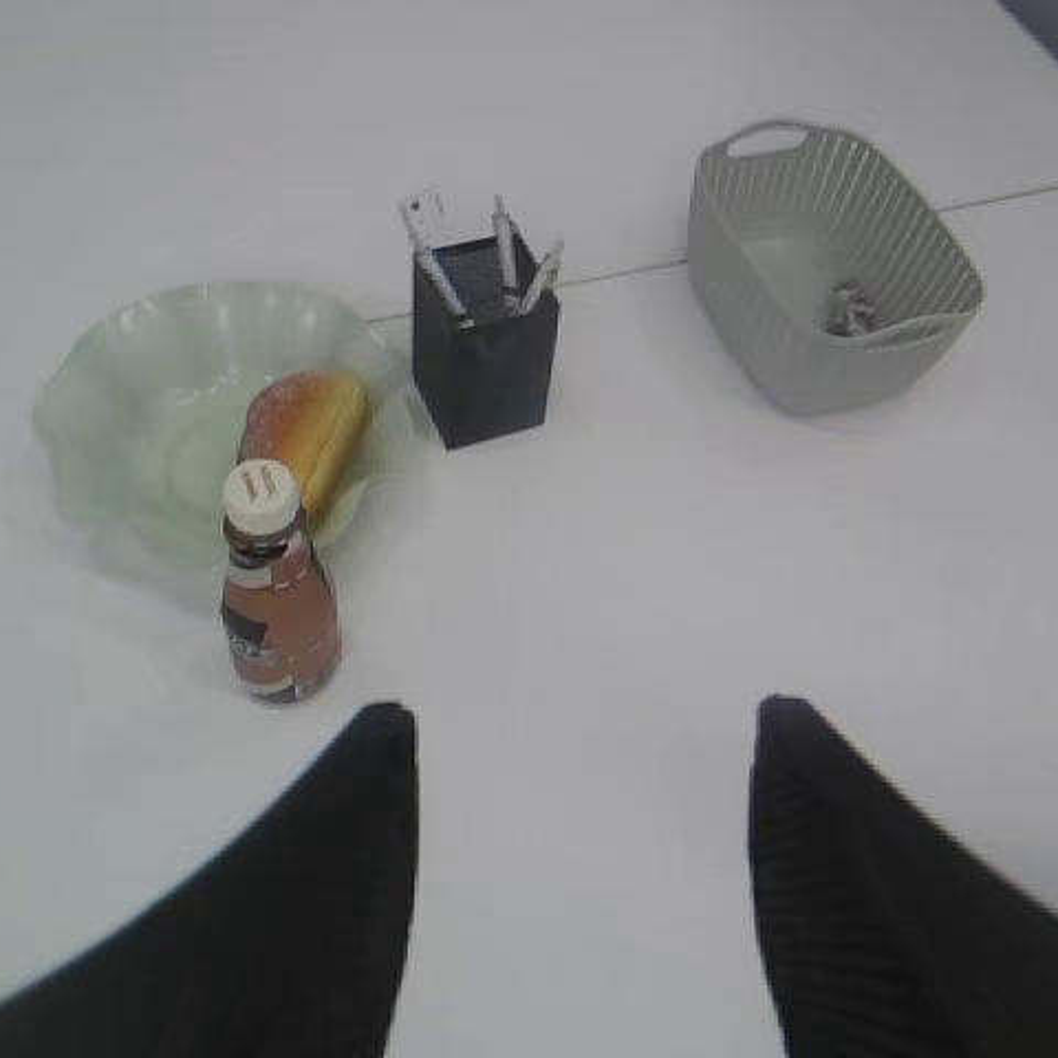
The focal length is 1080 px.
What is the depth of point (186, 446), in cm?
68.9
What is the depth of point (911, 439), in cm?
76.5
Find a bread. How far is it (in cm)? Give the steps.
Pixel: (307, 417)
Edge pixels: (247, 411), (349, 459)
Size in the image = sqrt((349 - 247)^2 + (459 - 411)^2) = 113 px
Actual size: about 6.5 cm
Distance from the camera = focal length * actual size / size in the image = 1080 * 6.5 / 113 = 62.1 cm
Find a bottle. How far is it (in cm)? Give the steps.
Pixel: (278, 596)
Edge pixels: (224, 590), (323, 570)
Size in the image = sqrt((323 - 224)^2 + (590 - 570)^2) = 101 px
Actual size: about 4.7 cm
Distance from the camera = focal length * actual size / size in the image = 1080 * 4.7 / 101 = 50.3 cm
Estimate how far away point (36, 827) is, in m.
0.548
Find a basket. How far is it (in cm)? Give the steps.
Pixel: (801, 221)
Edge pixels: (719, 331), (916, 190)
Size in the image = sqrt((916 - 719)^2 + (331 - 190)^2) = 242 px
Actual size: about 17.7 cm
Distance from the camera = focal length * actual size / size in the image = 1080 * 17.7 / 242 = 79.0 cm
